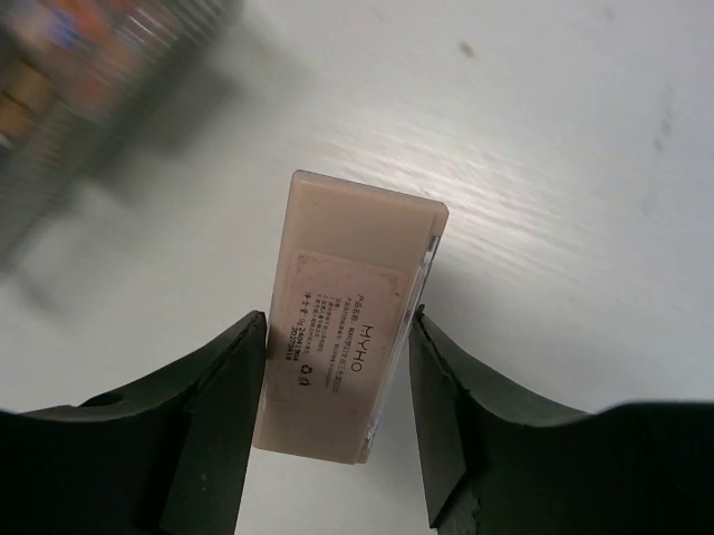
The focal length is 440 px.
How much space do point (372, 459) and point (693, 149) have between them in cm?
24.6

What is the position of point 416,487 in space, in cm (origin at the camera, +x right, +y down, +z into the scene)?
(3.6, 12.8, 26.1)

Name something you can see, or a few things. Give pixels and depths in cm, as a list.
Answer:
- pale pink makeup case [354,313]: 13.2 cm

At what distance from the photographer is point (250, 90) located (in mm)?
278

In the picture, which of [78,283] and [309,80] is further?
[78,283]

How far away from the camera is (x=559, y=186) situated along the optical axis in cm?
23.8

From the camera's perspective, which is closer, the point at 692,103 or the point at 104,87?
the point at 104,87

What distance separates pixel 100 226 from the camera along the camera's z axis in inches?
12.13

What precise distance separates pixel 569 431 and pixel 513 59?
24.9 centimetres

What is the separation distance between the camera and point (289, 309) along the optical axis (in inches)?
5.22

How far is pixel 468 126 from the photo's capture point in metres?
0.248

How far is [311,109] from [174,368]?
21.3cm

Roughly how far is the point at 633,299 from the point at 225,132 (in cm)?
26.1

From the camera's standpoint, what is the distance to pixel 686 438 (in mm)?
32

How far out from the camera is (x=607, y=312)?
0.235 m

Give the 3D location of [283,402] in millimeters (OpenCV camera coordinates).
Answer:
(-24, 42, 143)

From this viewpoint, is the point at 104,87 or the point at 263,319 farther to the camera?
the point at 104,87

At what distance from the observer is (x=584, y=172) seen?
0.235 m
